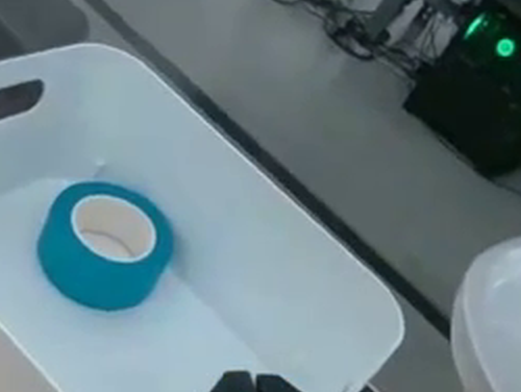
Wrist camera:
Q1. Any idea how wide the blue tape roll seen at (103, 247) is? Roughly is fine. Say it as you would aloud.
A1. Two inches

